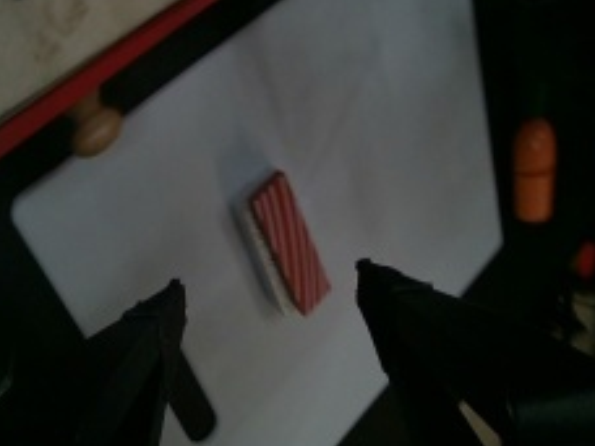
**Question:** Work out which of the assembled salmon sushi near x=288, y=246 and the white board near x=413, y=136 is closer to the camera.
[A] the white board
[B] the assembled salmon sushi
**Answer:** [B] the assembled salmon sushi

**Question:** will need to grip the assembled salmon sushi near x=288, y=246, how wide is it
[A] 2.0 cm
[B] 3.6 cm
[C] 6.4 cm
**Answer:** [B] 3.6 cm

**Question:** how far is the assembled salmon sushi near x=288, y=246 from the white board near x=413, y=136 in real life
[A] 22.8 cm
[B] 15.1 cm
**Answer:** [B] 15.1 cm

